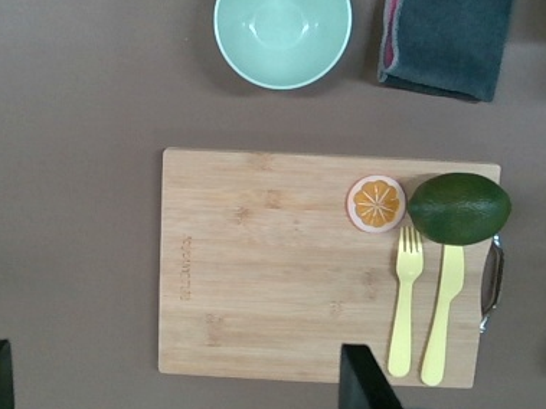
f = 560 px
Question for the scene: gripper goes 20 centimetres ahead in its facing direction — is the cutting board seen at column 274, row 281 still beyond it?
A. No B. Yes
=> B
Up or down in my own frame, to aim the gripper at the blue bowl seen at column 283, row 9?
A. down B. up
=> B
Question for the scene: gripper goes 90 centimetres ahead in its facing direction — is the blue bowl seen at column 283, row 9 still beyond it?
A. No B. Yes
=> A
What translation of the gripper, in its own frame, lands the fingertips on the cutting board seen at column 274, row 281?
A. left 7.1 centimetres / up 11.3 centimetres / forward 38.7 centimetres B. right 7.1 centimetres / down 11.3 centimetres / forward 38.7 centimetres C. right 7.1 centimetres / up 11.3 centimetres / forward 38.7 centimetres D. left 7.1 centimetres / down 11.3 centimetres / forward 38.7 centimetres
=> B
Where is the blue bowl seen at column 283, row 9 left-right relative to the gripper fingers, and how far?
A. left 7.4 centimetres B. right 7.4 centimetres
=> B
